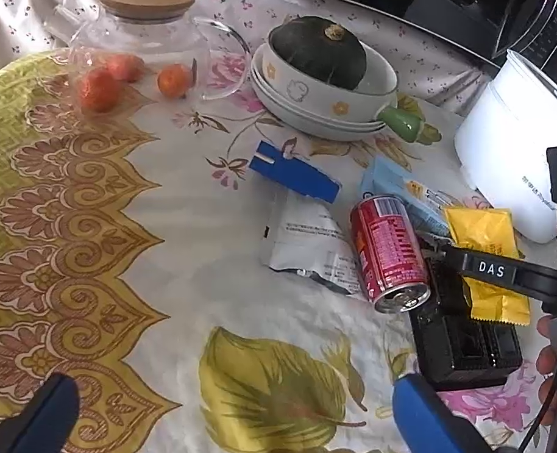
The spot at <191, 150> appears at a camera distance of 33.1 cm.
Looking through the camera, the spot at <347, 395> is about 24.1 cm away.
The distance from the camera to the spot at <370, 186> exceeds that to the spot at <60, 260> by 10.1 cm.
The photo places the spot at <186, 433> at a depth of 19.2 cm.
From the viewpoint of this photo, the spot at <368, 150> is 41.8 cm away.
Seen from the camera, the spot at <140, 176> lies at a depth of 29.6 cm.
